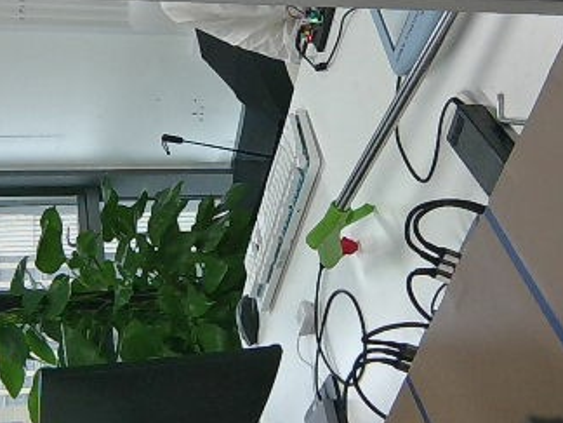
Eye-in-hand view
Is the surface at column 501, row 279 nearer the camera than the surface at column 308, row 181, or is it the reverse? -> That's the surface at column 501, row 279.
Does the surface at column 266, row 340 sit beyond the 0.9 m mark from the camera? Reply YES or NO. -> YES
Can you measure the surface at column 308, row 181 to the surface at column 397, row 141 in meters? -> ~0.31 m
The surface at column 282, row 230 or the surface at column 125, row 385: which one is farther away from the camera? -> The farther one is the surface at column 282, row 230.
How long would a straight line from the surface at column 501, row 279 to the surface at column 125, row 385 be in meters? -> Approximately 0.54 m.
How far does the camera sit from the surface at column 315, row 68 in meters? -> The depth is 1.30 m.
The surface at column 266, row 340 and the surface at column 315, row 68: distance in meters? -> Just about 0.60 m.
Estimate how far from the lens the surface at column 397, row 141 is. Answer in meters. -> Looks like 1.04 m.
